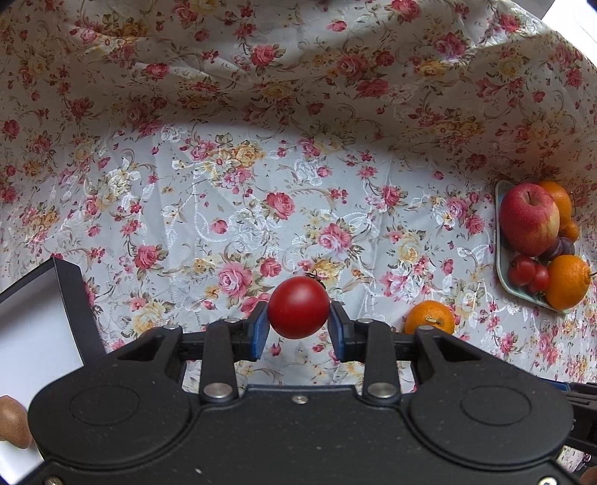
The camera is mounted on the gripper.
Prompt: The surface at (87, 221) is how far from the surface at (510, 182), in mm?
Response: 488

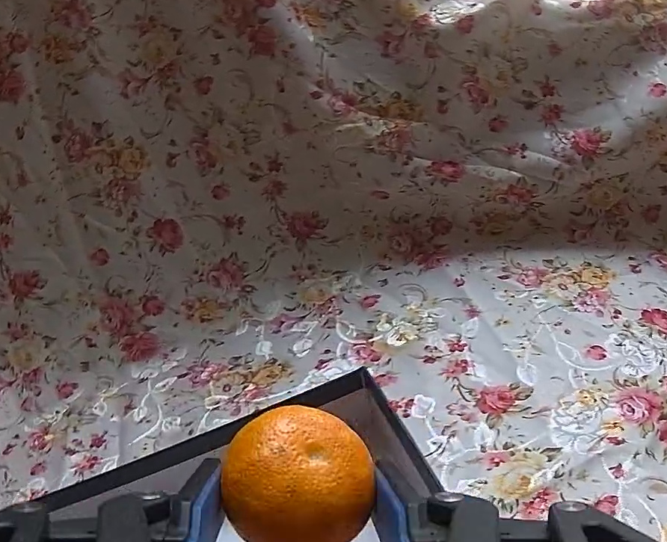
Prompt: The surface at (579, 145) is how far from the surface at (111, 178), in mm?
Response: 341

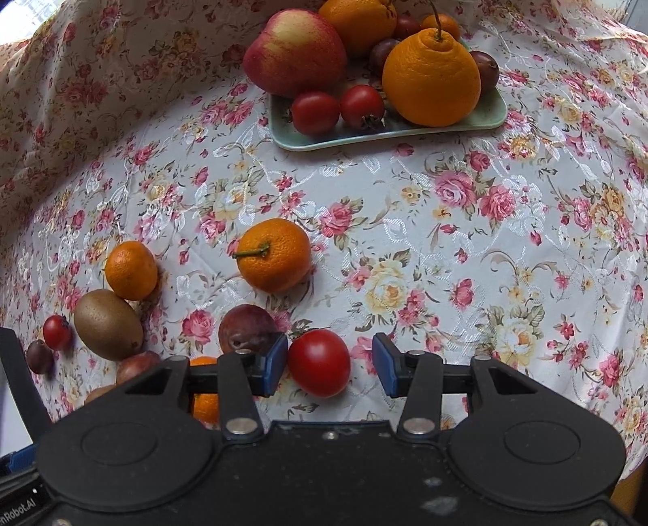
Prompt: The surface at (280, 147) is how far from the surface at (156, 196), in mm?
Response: 115

